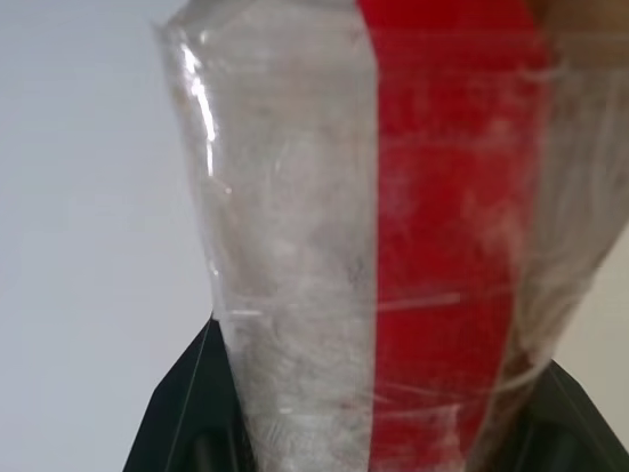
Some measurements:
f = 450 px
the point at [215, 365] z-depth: 3 inches.
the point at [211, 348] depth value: 3 inches.
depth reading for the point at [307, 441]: 3 inches.
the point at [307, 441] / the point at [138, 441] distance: 1 inch.
